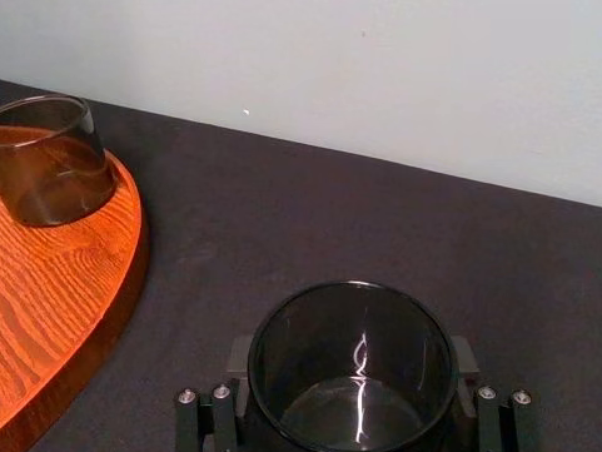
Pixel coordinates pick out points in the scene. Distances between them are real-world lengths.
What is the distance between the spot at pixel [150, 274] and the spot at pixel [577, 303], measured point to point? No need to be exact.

~0.22 meters

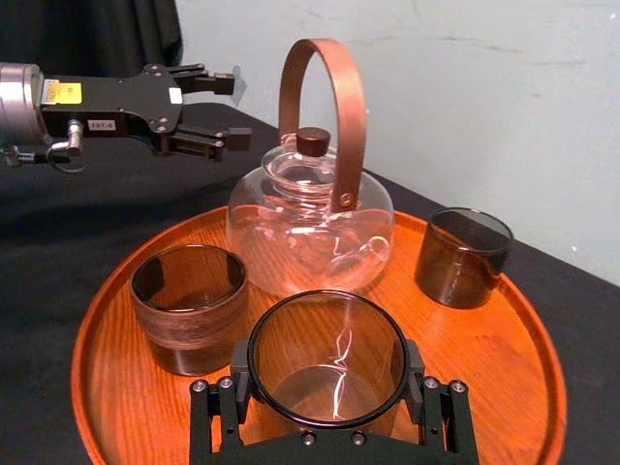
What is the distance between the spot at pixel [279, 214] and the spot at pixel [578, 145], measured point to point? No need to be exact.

~0.29 meters

